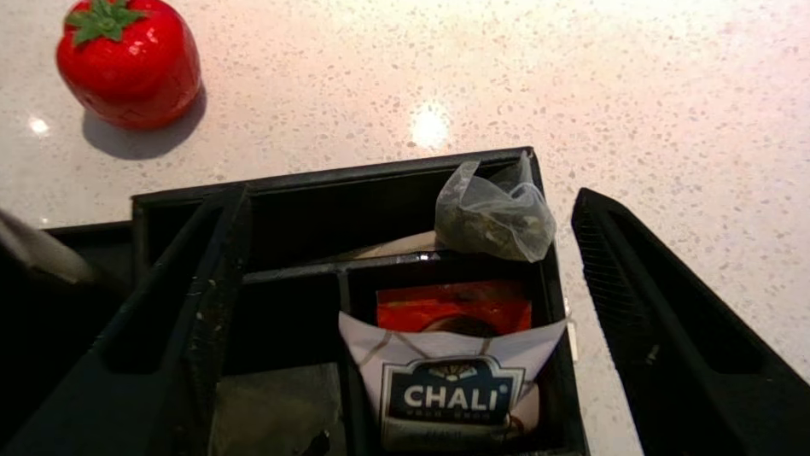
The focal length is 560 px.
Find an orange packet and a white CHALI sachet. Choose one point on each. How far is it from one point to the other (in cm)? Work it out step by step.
Orange packet: at (454, 306), depth ≈ 21.6 cm
White CHALI sachet: at (452, 391), depth ≈ 19.9 cm
Offset across the image ≈ 2.9 cm
Depth offset = 21.6 − 19.9 = 1.7 cm
Straight-line distance = √(offset across the image² + depth offset²) = √(2.9² + 1.7²) = 3.4 cm
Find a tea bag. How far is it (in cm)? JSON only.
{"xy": [494, 213], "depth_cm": 19.7}
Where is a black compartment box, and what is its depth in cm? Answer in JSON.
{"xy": [300, 345], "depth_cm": 25.8}
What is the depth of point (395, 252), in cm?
21.8
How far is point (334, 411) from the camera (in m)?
0.27
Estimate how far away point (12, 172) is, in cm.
34.0
